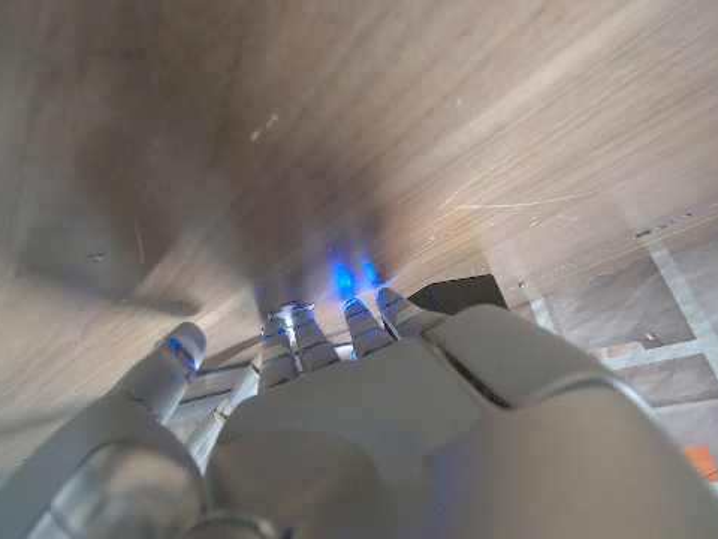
Query: Is the point at (709, 285) more in the foreground than the point at (322, 147)?
Result: No
Query: What's the camera depth reading for the point at (501, 169) in cm? Answer in a sentence.
Result: In this image, the depth of the point at (501, 169) is roughly 13.0 centimeters.
Query: I need to know: is the point at (50, 348) over 5.5 centimeters from the camera?
Result: Yes
Query: depth check: the point at (314, 71) vs the point at (186, 288), which is farther
Answer in a sentence.
Result: Of the point at (314, 71) and the point at (186, 288), the one with the larger depth is the point at (186, 288).
Query: In this image, is the point at (238, 117) over 14 centimeters away from the camera?
Result: No
